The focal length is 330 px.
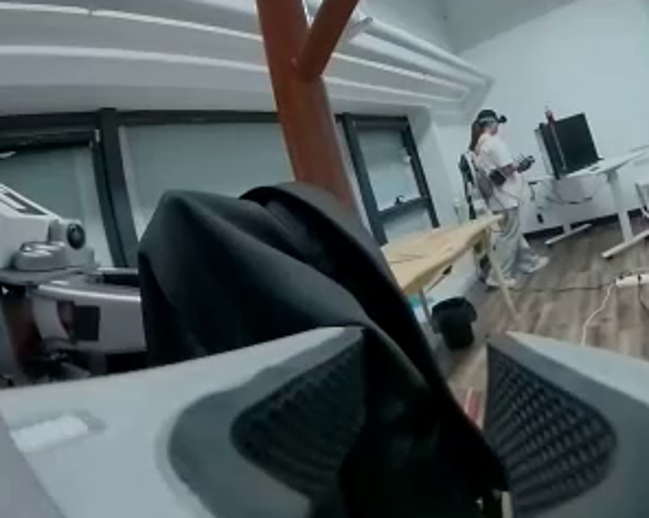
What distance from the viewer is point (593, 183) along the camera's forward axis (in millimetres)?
2779

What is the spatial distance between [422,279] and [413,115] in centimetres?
253.7

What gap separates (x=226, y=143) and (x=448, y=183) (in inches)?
86.90

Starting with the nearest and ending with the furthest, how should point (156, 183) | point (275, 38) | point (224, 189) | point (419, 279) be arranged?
1. point (275, 38)
2. point (419, 279)
3. point (156, 183)
4. point (224, 189)

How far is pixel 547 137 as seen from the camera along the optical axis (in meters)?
2.254

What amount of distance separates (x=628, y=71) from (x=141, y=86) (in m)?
4.272

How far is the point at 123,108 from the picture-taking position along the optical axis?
155.8cm

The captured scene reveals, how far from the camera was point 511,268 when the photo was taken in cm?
281.6

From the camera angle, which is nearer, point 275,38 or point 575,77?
point 275,38

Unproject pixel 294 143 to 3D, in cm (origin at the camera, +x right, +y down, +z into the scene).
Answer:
(-2.0, -6.7, 19.3)

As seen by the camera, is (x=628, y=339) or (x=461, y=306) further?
(x=461, y=306)

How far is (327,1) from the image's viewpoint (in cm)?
14.4

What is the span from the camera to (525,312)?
7.000ft

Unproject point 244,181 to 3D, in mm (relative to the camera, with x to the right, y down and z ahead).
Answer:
(-519, -475, 2112)

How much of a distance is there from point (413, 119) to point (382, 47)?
4.415ft

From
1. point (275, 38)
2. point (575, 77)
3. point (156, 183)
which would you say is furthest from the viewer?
point (575, 77)

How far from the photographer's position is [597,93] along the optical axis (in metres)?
2.477

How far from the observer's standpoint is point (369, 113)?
9.259 feet

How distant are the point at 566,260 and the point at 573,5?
115.81 inches

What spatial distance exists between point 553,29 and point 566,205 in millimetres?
2133

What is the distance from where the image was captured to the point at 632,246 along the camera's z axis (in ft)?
7.059

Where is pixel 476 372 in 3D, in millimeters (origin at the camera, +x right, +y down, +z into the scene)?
(831, 686, 1789)

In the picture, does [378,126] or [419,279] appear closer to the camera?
[419,279]
